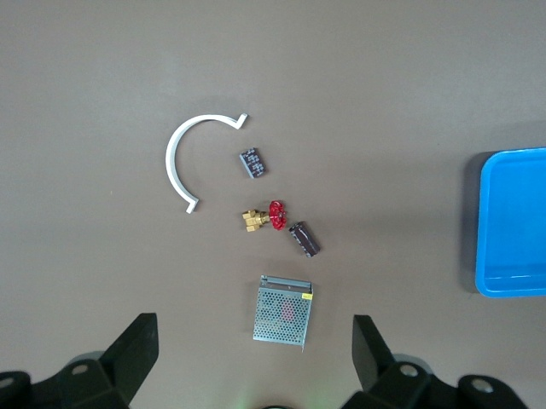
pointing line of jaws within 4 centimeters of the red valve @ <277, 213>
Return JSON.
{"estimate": true}
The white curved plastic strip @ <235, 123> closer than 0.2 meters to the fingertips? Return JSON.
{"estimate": false}
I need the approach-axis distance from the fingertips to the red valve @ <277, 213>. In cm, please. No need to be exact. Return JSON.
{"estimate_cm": 40}
